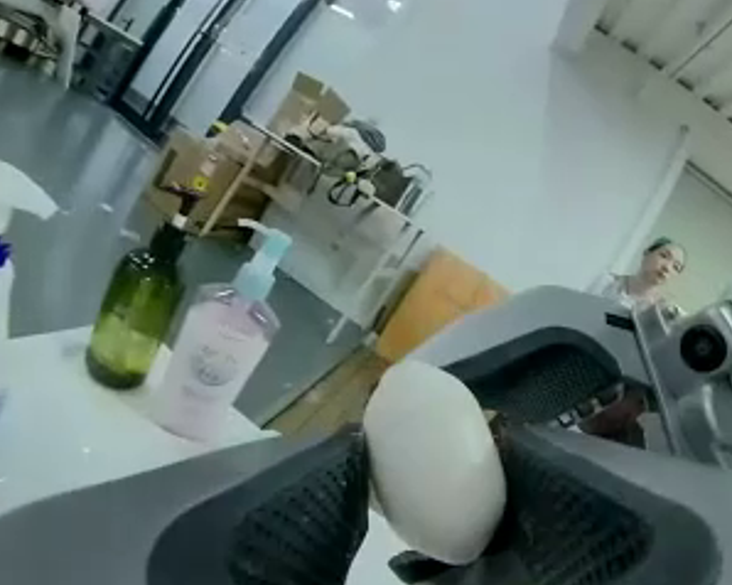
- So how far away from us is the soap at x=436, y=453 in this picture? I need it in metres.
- In camera coordinates, the soap at x=436, y=453 has a depth of 0.087 m.
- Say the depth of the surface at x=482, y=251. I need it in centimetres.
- The surface at x=482, y=251 sits 231.3 cm from the camera.
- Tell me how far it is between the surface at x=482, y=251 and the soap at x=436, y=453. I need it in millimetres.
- The segment joining the surface at x=482, y=251 and the soap at x=436, y=453 has a length of 2364 mm.
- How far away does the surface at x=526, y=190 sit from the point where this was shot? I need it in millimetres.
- Seen from the camera, the surface at x=526, y=190 lies at a depth of 2193 mm.
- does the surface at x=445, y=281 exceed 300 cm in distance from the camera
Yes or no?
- no
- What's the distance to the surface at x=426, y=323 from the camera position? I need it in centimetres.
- In camera coordinates, the surface at x=426, y=323 has a depth of 221.9 cm.
